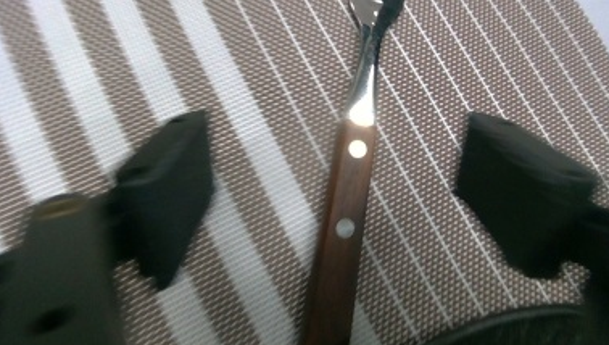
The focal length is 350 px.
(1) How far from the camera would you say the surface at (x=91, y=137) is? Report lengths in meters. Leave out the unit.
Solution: 0.113
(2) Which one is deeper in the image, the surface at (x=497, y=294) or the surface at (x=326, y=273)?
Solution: surface at (x=497, y=294)
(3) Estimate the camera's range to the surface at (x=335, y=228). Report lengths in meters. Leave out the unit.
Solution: 0.101
